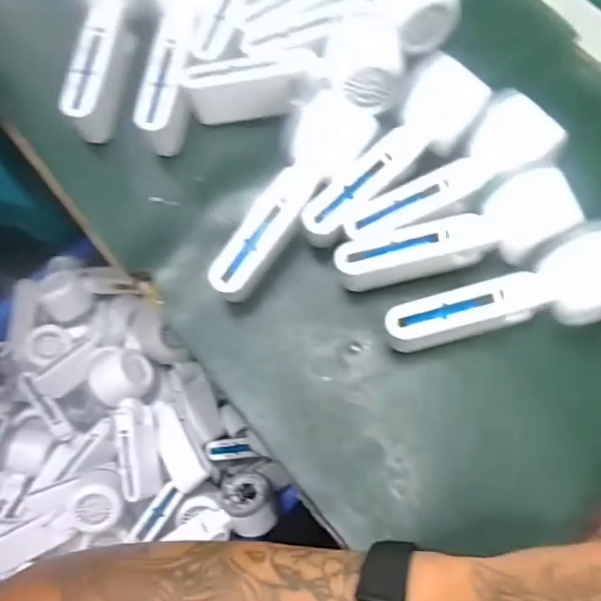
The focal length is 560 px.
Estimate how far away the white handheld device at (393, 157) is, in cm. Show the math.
Edge pixels: (465, 67), (319, 247)
Real span: about 16.9 cm
Apparent span = sqrt((465 - 319)^2 + (247 - 67)^2) = 232 px
Distance from the camera = focal length * real span / apparent span = 560 * 16.9 / 232 = 40.8 cm
